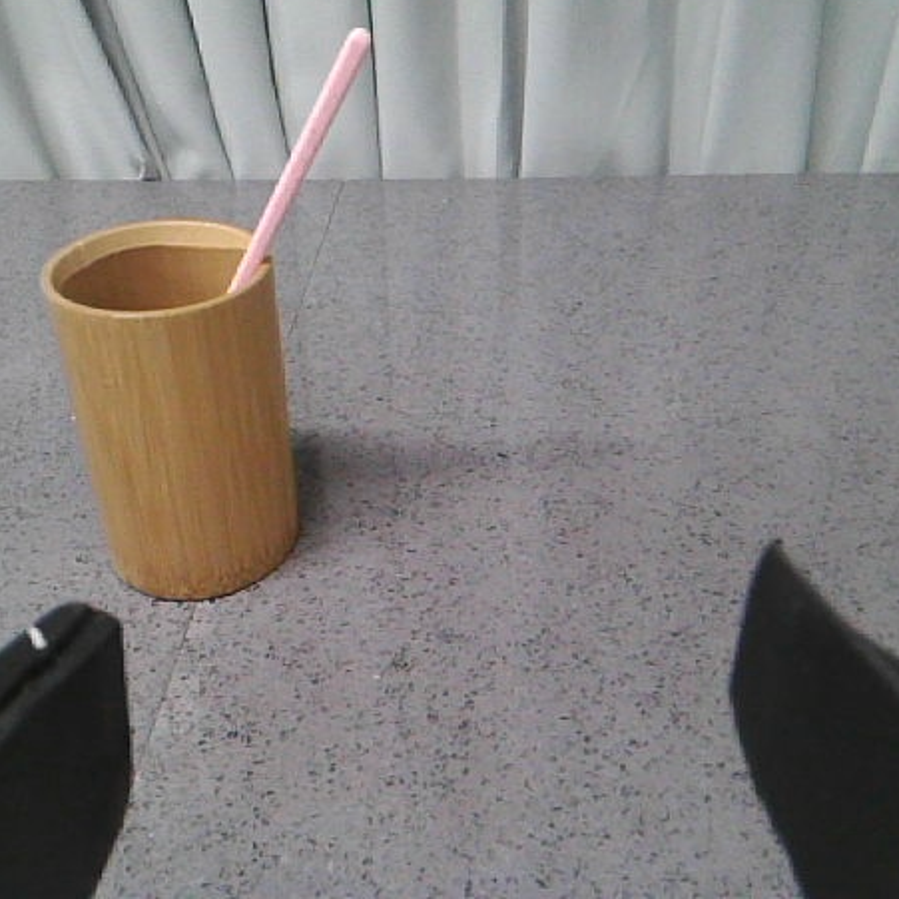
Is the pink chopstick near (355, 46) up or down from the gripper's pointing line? up
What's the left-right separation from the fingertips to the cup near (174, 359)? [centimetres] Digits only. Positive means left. +8
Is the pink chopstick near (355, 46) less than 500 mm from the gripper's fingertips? yes
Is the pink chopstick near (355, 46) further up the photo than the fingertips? yes
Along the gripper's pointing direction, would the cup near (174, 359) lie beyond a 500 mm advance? no
